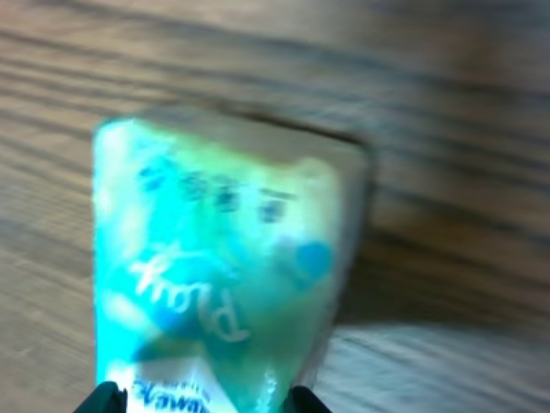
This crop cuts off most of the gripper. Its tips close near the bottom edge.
gripper approach offset of the green packet (centimetres): 1.0
finger alignment to the green packet (centimetres; use signs: + is left and up): -0.2, 4.5
